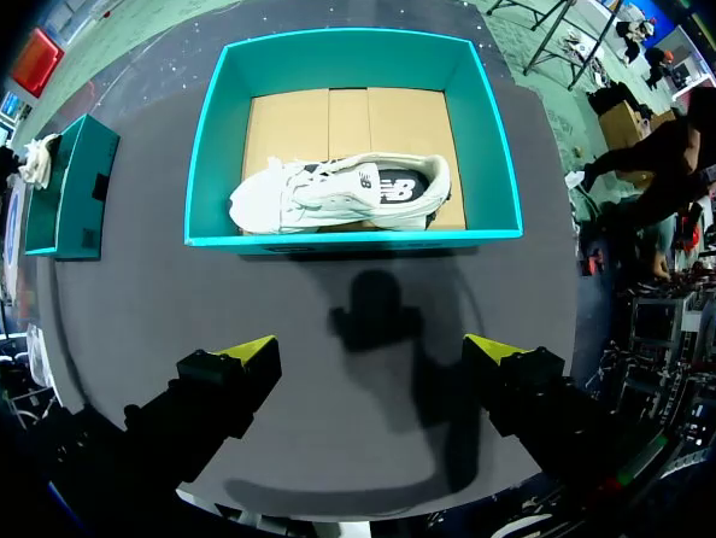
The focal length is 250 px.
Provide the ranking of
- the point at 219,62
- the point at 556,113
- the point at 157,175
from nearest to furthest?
the point at 219,62, the point at 157,175, the point at 556,113

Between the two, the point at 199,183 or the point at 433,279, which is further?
the point at 433,279

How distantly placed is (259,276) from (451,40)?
45.8cm

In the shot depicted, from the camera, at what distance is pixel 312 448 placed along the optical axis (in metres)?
0.364

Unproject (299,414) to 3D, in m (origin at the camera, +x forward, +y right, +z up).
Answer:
(0.365, -0.098, -0.240)

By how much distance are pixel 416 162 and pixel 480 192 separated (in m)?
0.108

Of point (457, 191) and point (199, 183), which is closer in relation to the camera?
point (199, 183)

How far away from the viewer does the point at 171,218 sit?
362 millimetres

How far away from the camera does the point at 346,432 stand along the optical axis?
1.201 ft

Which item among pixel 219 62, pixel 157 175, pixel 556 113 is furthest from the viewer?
pixel 556 113

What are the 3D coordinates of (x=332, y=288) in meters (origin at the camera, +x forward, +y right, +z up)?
(0.369, -0.038, -0.029)

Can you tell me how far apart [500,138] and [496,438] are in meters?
0.526

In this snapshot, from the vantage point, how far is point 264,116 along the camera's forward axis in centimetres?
36.1

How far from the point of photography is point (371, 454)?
366 millimetres

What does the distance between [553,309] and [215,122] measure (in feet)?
2.087

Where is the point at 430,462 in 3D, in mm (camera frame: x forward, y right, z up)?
(368, 130, -372)

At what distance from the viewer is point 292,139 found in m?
0.363

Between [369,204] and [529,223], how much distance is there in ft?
1.051

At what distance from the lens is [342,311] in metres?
0.369

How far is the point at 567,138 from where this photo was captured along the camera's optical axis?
1.177 metres

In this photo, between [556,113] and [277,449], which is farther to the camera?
[556,113]

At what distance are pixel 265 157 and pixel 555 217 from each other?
54.1cm

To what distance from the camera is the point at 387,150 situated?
368 mm
